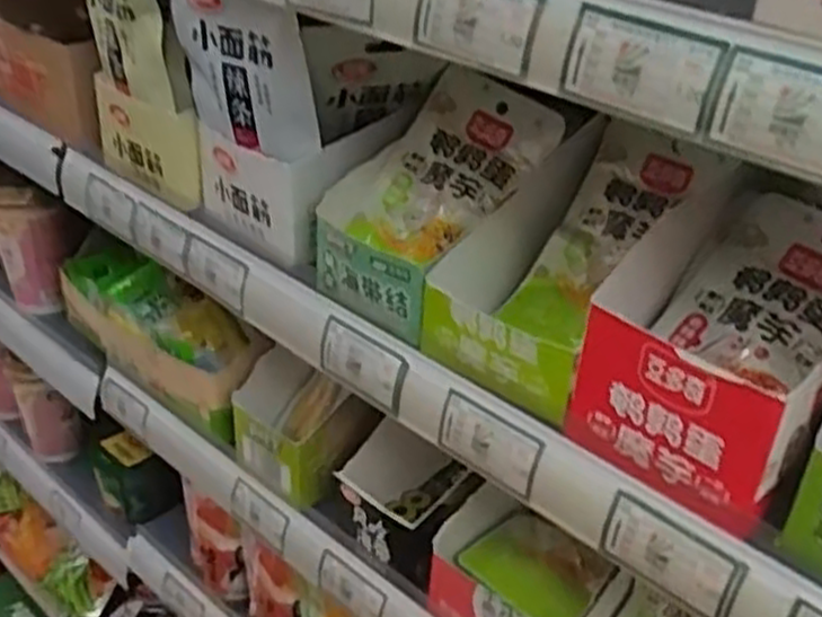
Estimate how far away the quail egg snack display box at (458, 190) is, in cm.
52.4
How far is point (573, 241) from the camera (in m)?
0.441
